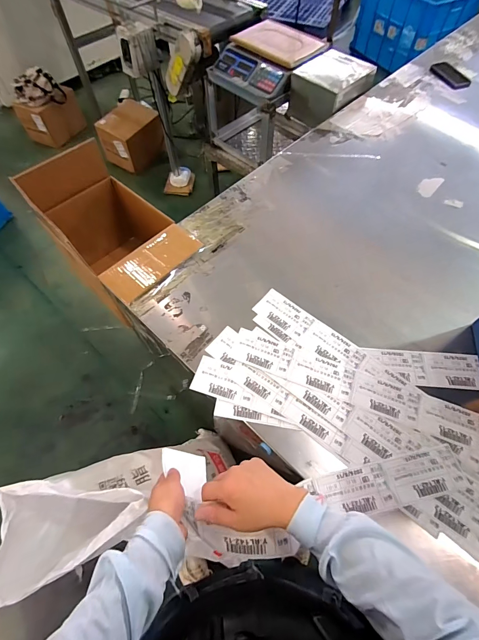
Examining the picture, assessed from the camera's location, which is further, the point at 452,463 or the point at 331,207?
the point at 331,207

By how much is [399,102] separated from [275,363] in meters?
1.11

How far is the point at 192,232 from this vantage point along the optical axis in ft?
2.81

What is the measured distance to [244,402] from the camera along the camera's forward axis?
63.9 cm

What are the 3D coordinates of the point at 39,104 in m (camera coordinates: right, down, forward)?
(-1.323, -1.425, 2.128)

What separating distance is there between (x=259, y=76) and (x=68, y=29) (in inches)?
60.09

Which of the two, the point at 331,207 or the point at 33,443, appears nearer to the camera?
the point at 331,207

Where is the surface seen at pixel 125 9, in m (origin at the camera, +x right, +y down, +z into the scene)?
(-0.495, -1.345, 1.397)

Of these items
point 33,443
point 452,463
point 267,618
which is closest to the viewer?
point 267,618

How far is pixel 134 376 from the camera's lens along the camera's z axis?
153.4 cm

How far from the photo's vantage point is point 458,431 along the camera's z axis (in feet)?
2.00

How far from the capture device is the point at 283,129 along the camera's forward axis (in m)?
1.56

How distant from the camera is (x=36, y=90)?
2.06m

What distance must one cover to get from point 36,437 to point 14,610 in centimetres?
60.5

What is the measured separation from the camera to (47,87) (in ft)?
6.82

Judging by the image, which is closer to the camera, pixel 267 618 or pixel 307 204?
pixel 267 618

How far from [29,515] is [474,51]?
2.19 metres

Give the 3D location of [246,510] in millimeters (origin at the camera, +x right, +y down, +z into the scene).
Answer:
(9, 235, 396)

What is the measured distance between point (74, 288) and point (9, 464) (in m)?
0.87

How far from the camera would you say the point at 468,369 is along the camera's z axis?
0.67 metres

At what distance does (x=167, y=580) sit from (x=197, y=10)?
1.69m

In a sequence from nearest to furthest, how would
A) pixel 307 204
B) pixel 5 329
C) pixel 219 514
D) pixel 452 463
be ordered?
pixel 219 514, pixel 452 463, pixel 307 204, pixel 5 329

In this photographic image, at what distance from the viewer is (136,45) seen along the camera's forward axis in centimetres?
138.5
